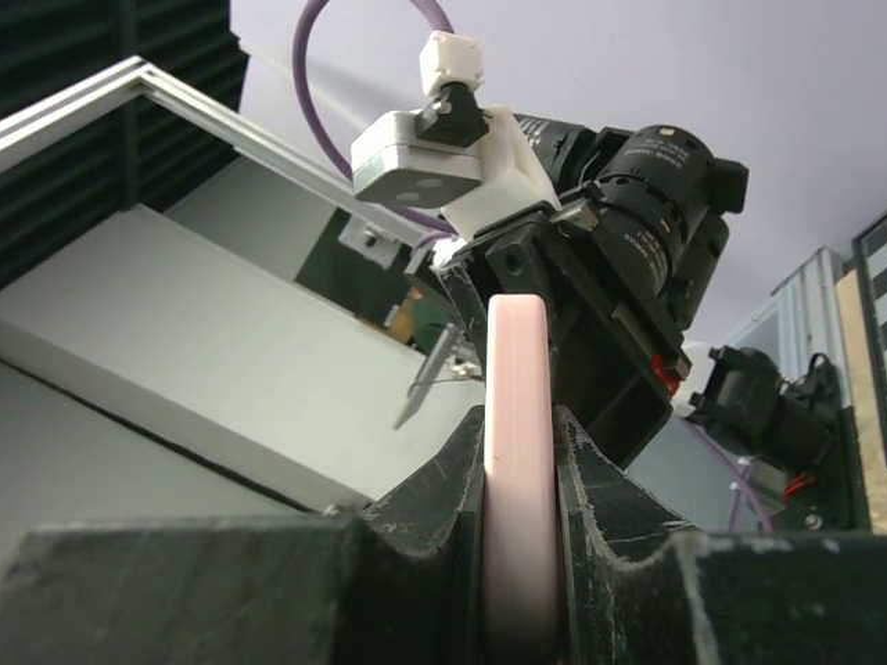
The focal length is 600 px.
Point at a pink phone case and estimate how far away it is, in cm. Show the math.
Position in the image: (520, 541)
Opposite edges: (485, 476), (553, 476)
Size in pixels = 553 - 485 = 68 px
Real size ~ 1.1 cm
Depth = focal length * real size / size in pixels = 600 * 1.1 / 68 = 9.7 cm
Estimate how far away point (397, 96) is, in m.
0.913
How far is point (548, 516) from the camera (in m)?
0.096
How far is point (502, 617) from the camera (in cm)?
8.8
